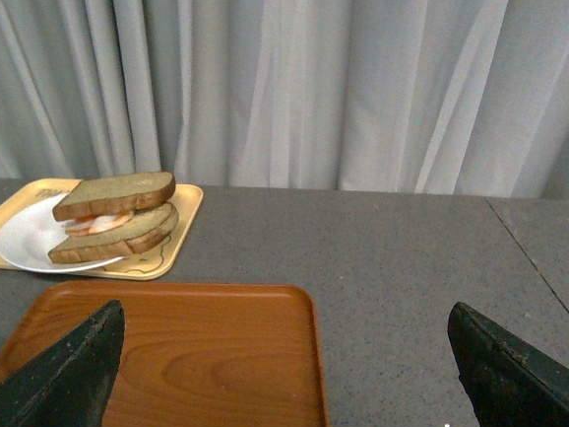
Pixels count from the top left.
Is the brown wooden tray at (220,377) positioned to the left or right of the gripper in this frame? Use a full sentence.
With the gripper as reference, the brown wooden tray at (220,377) sits to the left.

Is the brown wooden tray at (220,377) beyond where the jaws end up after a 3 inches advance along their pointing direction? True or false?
True

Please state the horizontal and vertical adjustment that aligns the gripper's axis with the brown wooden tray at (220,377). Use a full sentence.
The alignment correction needed for the brown wooden tray at (220,377) in the gripper's own frame is 1.6 inches left and 9.1 inches down.

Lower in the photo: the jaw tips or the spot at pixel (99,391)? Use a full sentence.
The spot at pixel (99,391) is lower in the photo.

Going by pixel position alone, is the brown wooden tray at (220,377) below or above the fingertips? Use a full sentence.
In the photo, the brown wooden tray at (220,377) is below the fingertips.

